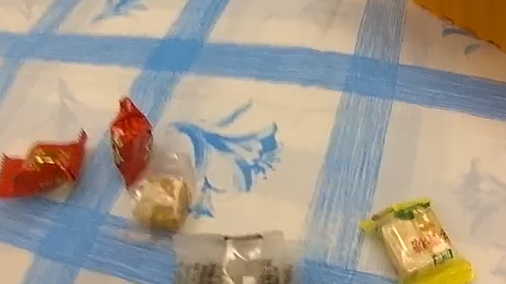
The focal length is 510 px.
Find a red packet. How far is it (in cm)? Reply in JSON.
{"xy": [51, 166], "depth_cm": 23.1}
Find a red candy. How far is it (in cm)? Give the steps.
Location: (131, 132)
Opposite edges: (131, 101), (131, 185)
Span in pixels = 185 - 101 = 84 px
True span ≈ 4.0 cm
Distance = focal length × true span / span in pixels = 510 × 4.0 / 84 = 24.3 cm
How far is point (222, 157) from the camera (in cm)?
23.8
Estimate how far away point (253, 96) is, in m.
0.258
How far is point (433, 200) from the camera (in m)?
0.207
